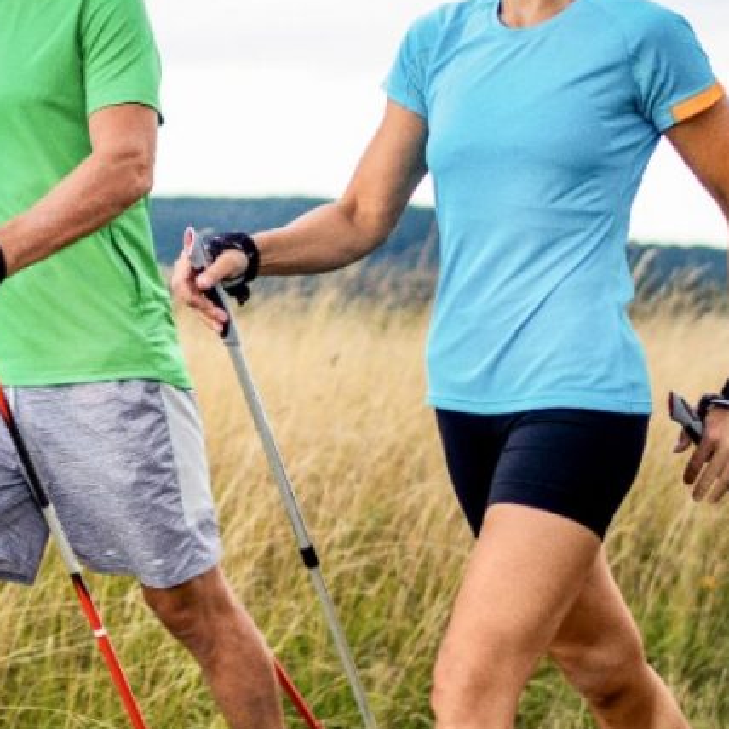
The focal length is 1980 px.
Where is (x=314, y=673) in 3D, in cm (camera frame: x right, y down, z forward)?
(-18, 109, 701)

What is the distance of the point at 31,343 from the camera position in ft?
15.4

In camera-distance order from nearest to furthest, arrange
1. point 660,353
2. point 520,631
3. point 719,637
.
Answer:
1. point 520,631
2. point 719,637
3. point 660,353

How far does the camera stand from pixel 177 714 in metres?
6.37

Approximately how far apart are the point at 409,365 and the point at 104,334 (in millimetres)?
5602

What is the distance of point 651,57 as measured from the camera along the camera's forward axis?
379 centimetres

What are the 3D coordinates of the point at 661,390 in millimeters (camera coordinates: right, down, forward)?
(1707, 151, 11456)

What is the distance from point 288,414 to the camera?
342 inches

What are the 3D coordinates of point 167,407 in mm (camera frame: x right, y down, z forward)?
(-478, 106, 4791)

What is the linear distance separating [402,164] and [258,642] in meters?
1.43

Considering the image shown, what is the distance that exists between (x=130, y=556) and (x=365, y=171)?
1137 millimetres

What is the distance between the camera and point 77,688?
6.20 metres

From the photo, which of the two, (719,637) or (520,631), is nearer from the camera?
(520,631)

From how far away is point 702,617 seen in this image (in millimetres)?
8141

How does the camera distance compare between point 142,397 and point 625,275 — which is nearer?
point 625,275

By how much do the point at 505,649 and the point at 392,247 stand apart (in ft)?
45.1

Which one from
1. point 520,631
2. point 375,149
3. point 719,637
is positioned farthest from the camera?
point 719,637

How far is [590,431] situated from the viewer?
3673mm

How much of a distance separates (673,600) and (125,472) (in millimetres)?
3985

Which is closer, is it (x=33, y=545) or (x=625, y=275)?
(x=625, y=275)

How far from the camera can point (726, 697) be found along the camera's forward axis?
7685 millimetres

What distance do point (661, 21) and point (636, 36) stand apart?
73 mm

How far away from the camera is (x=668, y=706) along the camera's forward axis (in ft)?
14.0
